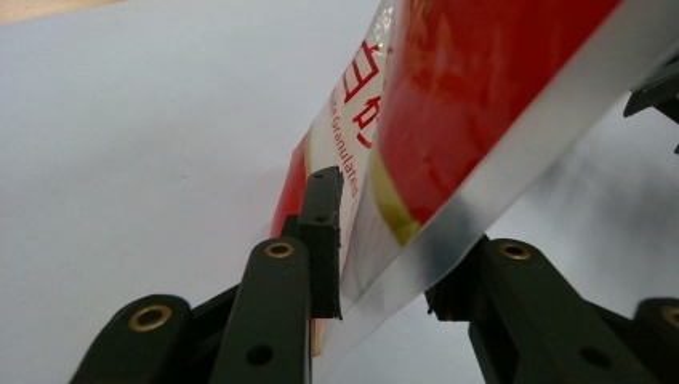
Find the distance between the point at (559, 304) and the camera. (in inches)

2.3 inches.

The point at (441, 301) and the point at (658, 87): which one is nearer to the camera?

The point at (441, 301).

Compute the depth of the point at (421, 264) in camera coordinates. (in inches)

2.9 inches.

Judging by depth only, is the point at (149, 68) nearer to the viewer than the point at (218, 194)? Write 1 for yes and 0 for no.

0

Let me know the depth of the point at (47, 45). (in inches)

8.8 inches.

I need the actual distance from the point at (559, 304) to the point at (218, 194), not the on-screen one. (in inches)

7.1 inches.

distance the point at (47, 45) and the point at (149, 68)
(in inches)

2.4 inches.

need distance the point at (421, 264) to the point at (441, 301)
(in inches)

0.6 inches.

